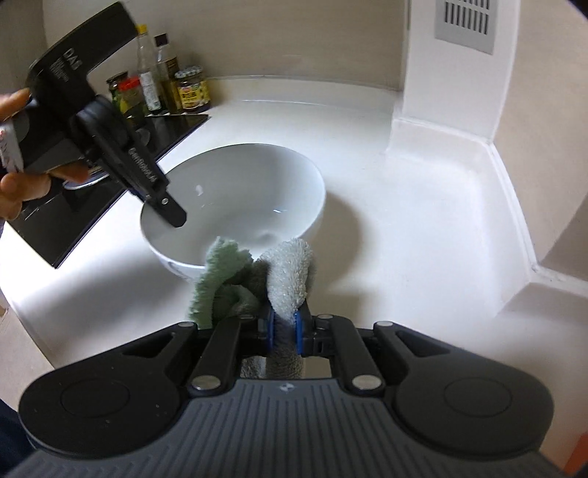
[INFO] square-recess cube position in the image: not in the image
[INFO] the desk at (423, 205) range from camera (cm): 33.2
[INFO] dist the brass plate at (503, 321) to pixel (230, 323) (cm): brass plate not visible
